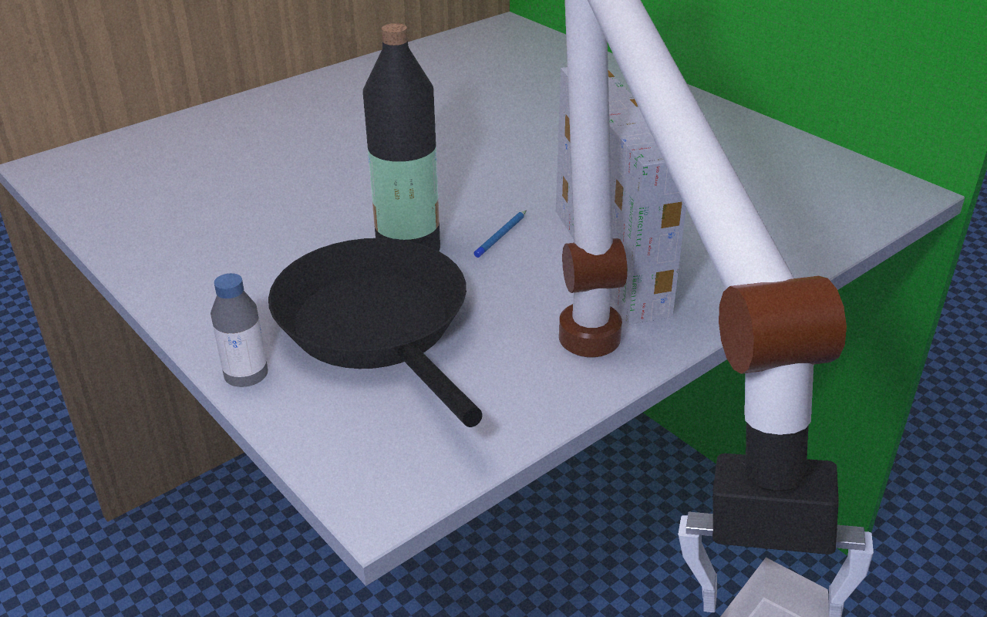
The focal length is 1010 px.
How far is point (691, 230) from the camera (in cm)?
141.9
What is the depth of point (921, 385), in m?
2.392
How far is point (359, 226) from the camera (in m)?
1.433
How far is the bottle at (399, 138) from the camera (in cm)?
129.5
